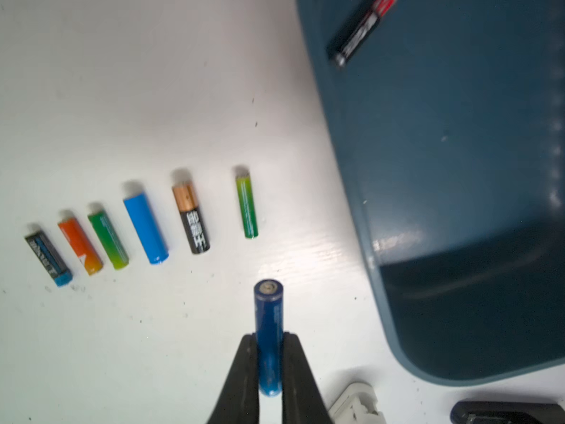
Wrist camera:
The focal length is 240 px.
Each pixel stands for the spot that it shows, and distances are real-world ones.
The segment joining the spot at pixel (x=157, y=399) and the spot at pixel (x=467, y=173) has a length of 0.33 metres.
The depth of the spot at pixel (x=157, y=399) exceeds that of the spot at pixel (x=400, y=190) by 0.06 metres.
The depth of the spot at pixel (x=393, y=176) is 0.17 metres.
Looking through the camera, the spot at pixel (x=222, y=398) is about 0.06 metres away.
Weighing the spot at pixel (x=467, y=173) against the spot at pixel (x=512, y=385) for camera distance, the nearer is the spot at pixel (x=467, y=173).
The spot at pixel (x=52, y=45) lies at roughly 0.14 metres from the camera.
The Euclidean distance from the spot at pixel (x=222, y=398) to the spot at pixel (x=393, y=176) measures 0.16 metres.
